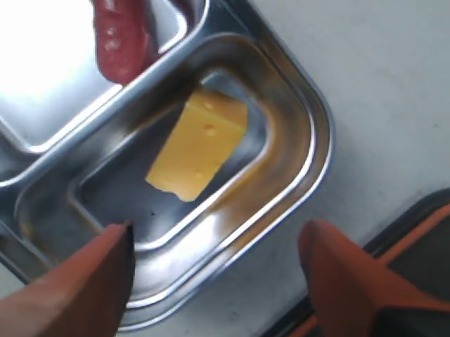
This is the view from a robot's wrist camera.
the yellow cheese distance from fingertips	2.6 inches
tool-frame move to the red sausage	left 1.9 inches, up 2.4 inches, forward 3.5 inches
